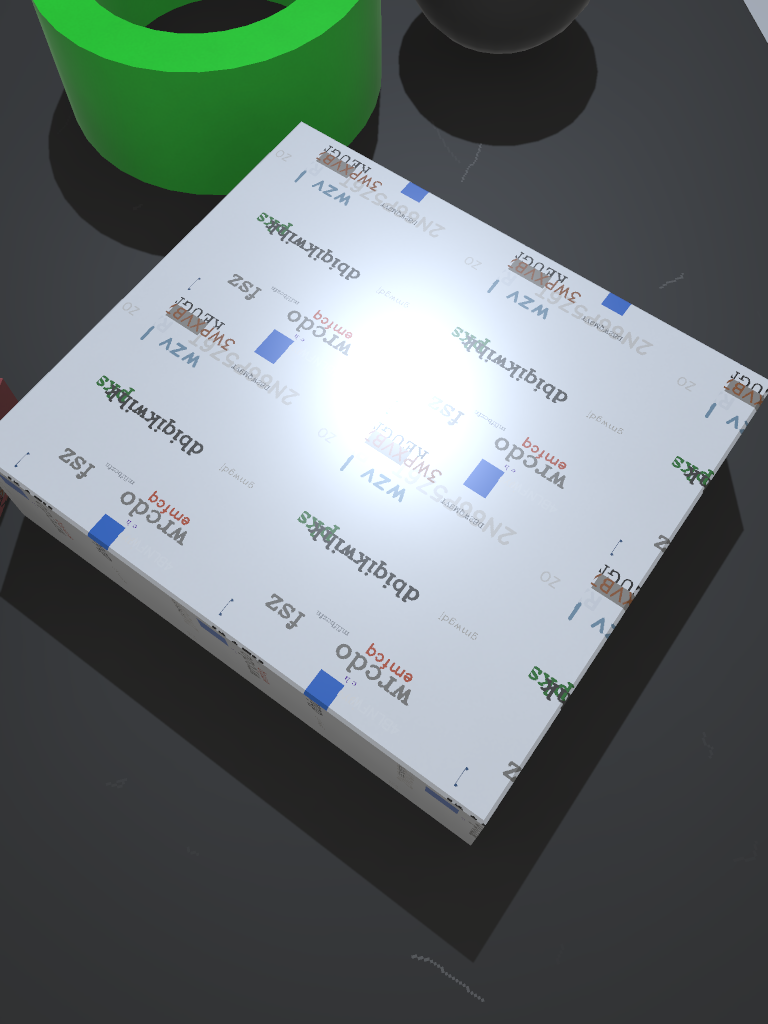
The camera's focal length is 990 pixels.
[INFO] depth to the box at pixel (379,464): 23 cm
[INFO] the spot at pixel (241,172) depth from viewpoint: 31 cm
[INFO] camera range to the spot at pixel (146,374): 24 cm
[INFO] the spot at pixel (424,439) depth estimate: 23 cm
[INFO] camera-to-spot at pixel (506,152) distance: 32 cm
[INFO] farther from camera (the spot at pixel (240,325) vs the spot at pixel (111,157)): The spot at pixel (111,157)
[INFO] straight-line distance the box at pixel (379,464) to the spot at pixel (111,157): 16 cm
